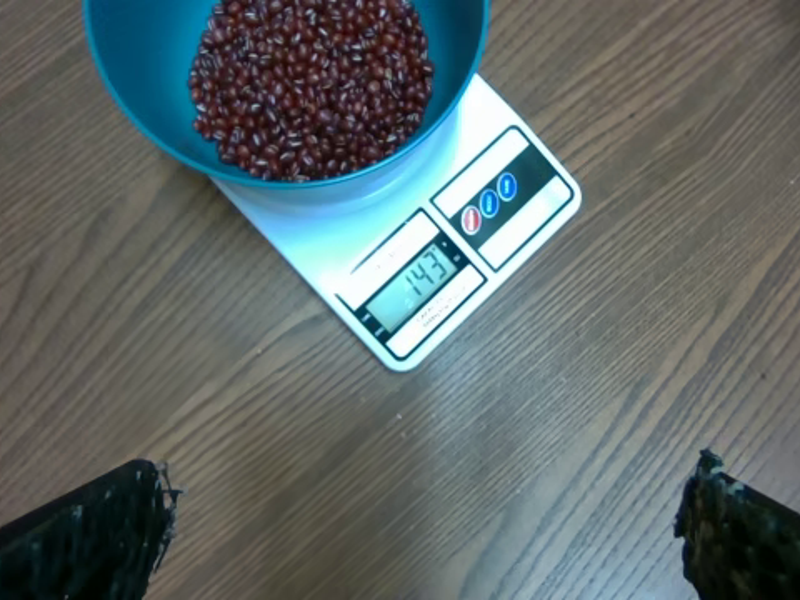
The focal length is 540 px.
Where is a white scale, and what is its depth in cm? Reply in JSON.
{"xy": [404, 244], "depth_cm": 29.8}
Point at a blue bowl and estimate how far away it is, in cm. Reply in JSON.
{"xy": [145, 32], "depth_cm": 24.8}
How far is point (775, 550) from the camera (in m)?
0.072
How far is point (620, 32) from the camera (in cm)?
34.5
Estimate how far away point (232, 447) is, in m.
0.299
